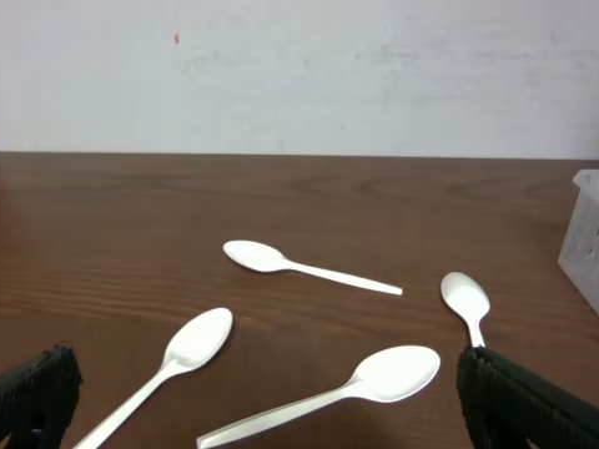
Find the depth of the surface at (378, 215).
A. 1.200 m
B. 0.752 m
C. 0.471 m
C. 0.471 m
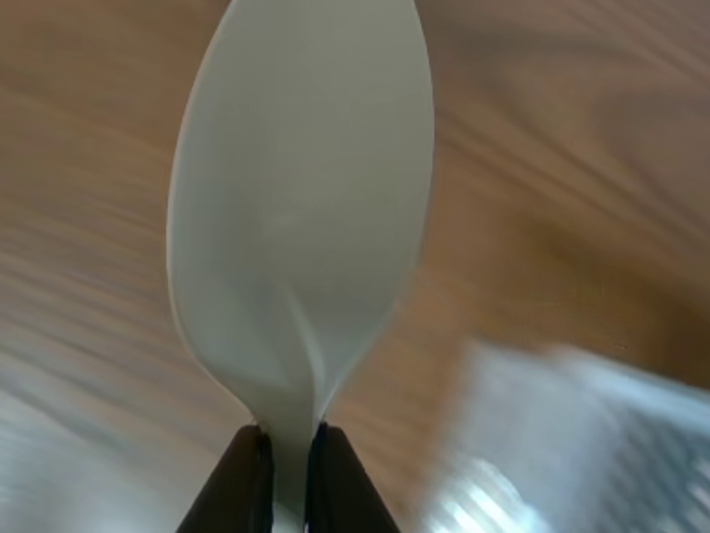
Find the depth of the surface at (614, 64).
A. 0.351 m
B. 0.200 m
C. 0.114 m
A. 0.351 m
